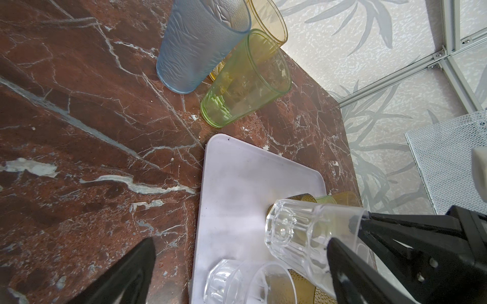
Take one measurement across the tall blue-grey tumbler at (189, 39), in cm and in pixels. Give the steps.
Actual size ≈ 8.2 cm
Endpoints: (164, 33), (229, 51)
Size in pixels = sqrt((229 - 164)^2 + (51 - 33)^2) = 67 px
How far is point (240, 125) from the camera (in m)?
0.353
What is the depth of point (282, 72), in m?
0.248
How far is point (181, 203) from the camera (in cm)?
23.4
